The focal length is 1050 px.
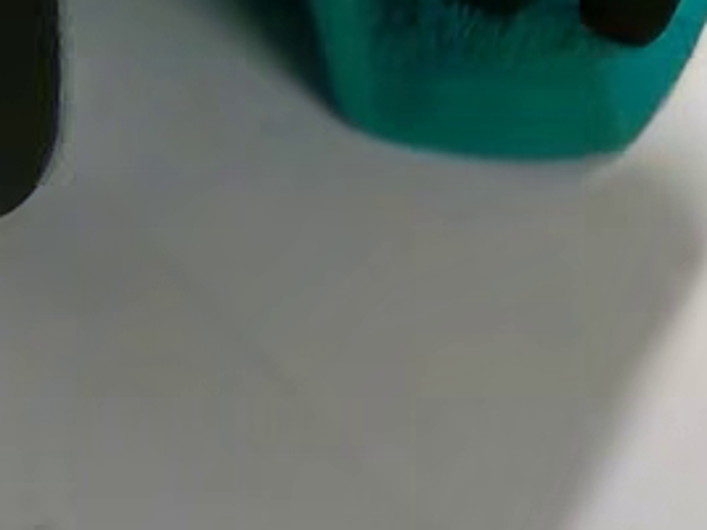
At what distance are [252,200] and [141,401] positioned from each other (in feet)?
0.113

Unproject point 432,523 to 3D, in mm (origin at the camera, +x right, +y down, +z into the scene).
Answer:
(9, 28, 116)

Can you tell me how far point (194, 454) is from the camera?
0.357 ft

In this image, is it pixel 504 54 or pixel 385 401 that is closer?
pixel 385 401

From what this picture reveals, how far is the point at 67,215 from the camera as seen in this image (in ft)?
0.396

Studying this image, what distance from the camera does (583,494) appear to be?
0.418 ft

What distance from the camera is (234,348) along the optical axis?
0.391 ft

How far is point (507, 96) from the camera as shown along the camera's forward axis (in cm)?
15.7

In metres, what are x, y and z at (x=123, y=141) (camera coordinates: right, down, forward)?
(-0.029, -0.016, 0.132)

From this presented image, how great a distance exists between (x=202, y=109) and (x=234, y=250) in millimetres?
24

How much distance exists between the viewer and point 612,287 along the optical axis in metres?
0.155

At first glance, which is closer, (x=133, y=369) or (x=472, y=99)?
(x=133, y=369)

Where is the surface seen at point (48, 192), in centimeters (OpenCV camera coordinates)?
(-3.5, -0.9, 12.2)

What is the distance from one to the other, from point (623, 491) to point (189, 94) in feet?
0.251

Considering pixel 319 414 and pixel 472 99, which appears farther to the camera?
pixel 472 99

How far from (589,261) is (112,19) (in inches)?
3.05

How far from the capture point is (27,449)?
102 millimetres

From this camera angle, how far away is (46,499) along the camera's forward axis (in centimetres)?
10.0

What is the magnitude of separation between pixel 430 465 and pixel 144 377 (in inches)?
1.32

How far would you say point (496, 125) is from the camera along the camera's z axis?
15.9cm

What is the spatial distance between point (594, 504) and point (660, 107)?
9.6cm
